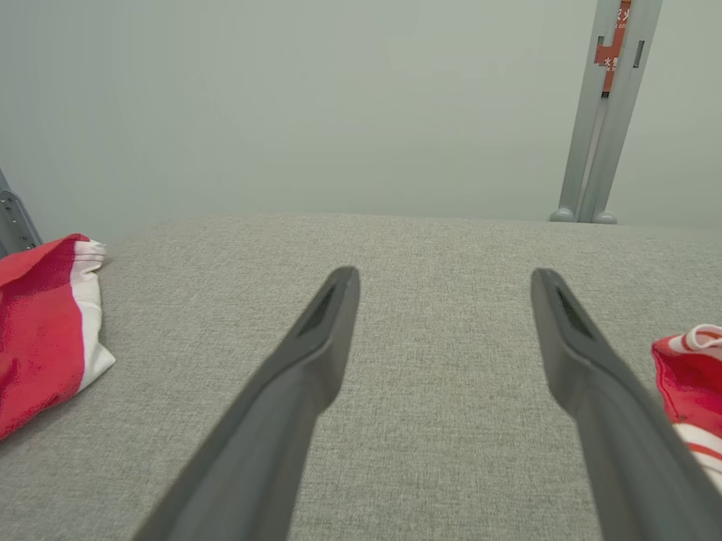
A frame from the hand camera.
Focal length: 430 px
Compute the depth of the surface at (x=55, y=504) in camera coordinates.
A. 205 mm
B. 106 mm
A
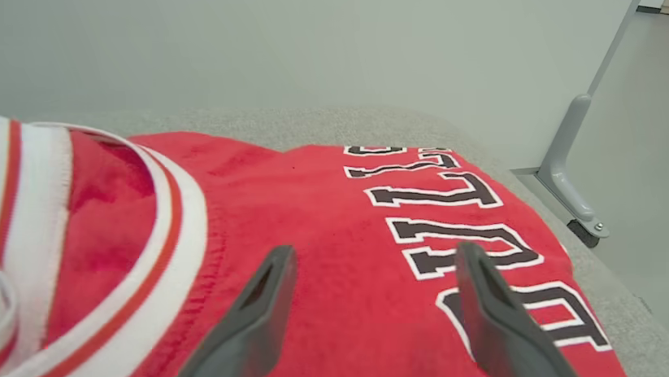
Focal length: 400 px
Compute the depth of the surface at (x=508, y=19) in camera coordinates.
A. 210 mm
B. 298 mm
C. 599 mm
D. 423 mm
C
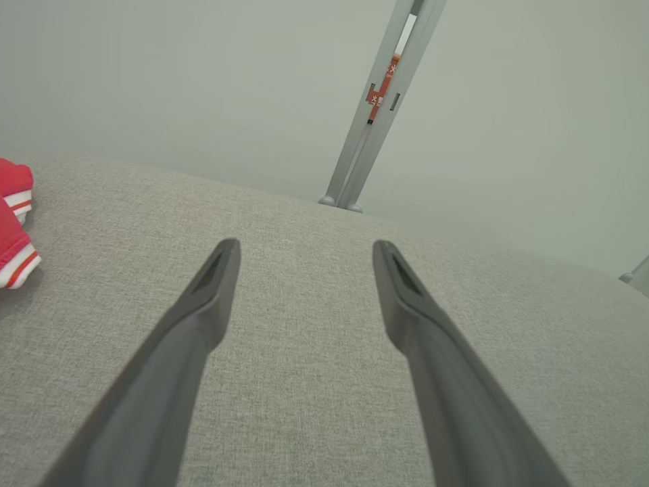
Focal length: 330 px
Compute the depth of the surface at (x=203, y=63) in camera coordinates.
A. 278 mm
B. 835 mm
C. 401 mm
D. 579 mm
D
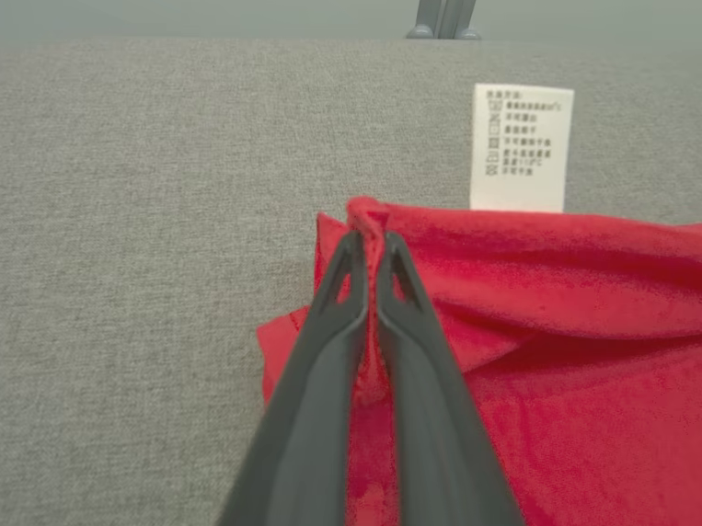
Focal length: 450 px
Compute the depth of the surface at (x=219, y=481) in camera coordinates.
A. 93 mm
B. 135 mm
B
